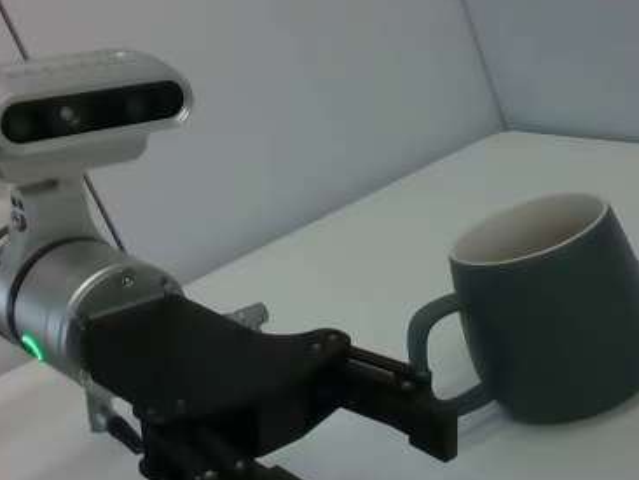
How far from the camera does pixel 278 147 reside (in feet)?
3.04

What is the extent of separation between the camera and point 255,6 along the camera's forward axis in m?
0.90

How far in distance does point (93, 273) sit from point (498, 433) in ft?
0.65

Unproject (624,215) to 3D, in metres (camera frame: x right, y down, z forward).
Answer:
(0.202, -0.016, 0.688)

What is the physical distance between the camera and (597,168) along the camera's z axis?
2.596 ft

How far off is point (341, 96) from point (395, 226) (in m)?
0.15

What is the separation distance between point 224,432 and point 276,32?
0.58 meters

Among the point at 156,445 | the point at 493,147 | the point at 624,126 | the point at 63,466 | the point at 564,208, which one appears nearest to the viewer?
the point at 156,445

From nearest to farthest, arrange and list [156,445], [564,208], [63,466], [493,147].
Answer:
1. [156,445]
2. [564,208]
3. [63,466]
4. [493,147]

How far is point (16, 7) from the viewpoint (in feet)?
2.76

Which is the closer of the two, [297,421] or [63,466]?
[297,421]

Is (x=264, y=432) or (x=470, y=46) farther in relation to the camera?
(x=470, y=46)

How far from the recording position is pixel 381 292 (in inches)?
28.50

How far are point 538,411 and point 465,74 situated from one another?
1.775 ft

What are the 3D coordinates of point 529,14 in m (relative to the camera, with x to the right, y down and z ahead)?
(0.171, -0.183, 0.855)

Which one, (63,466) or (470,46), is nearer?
(63,466)

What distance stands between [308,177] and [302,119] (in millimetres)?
51

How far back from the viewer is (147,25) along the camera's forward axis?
872 millimetres

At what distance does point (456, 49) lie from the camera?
96.2 cm

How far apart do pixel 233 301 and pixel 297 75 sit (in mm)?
218

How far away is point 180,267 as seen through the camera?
91.8 centimetres

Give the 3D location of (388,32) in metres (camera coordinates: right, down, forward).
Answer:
(0.061, -0.183, 0.938)

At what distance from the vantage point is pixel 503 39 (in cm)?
90.7
